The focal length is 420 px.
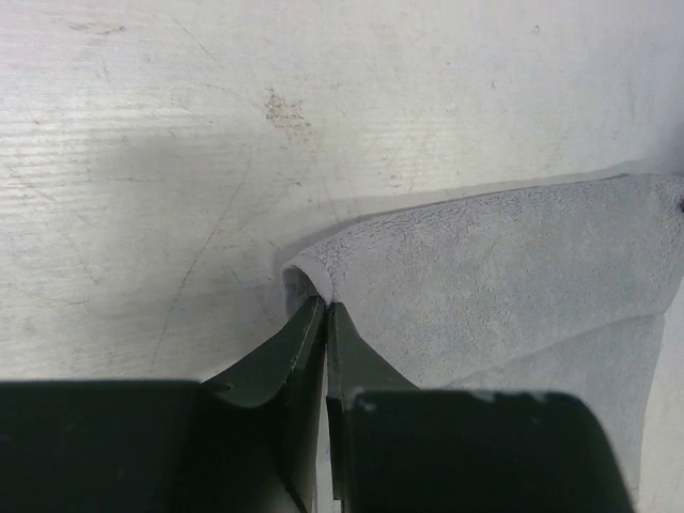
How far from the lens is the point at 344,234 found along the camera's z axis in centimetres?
17.9

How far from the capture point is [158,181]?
149mm

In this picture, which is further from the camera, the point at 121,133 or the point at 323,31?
the point at 323,31

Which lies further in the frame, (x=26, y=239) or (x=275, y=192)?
(x=275, y=192)

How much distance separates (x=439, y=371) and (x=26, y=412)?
199mm

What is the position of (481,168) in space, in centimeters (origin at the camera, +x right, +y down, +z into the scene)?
(7.1, -4.6, 20.9)

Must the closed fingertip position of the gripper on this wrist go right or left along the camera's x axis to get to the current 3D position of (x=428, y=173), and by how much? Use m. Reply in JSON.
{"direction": "right", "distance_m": 0.046}

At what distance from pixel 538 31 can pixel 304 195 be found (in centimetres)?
15.0

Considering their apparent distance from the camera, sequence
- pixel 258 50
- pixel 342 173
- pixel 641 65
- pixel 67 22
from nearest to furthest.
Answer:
pixel 67 22 → pixel 258 50 → pixel 342 173 → pixel 641 65

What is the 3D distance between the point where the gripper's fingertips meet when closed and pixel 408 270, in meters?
0.057

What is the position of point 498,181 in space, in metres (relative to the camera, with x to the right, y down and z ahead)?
(0.082, -0.041, 0.216)

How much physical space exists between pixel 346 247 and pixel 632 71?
211 millimetres

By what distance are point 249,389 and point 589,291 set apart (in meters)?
0.244

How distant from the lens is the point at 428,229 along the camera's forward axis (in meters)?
0.193

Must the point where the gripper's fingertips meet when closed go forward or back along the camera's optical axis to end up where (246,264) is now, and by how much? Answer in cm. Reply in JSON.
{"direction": "forward", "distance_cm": 1.9}

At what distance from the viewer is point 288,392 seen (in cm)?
7.1

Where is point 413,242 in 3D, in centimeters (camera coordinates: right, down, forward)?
(3.3, -0.9, 19.1)

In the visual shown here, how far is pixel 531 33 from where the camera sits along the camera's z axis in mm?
208

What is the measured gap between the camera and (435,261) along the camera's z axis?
0.197 meters

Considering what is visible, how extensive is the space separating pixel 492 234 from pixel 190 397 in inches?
7.86

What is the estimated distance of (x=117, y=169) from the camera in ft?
0.470

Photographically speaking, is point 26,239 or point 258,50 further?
point 258,50

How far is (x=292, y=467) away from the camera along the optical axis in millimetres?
66

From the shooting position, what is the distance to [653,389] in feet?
1.029

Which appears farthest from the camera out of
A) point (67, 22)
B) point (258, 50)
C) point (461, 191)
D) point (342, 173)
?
point (461, 191)

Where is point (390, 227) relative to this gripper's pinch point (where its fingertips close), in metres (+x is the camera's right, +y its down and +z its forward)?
(0.027, -0.032, 0.036)

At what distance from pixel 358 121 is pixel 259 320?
9.3 centimetres
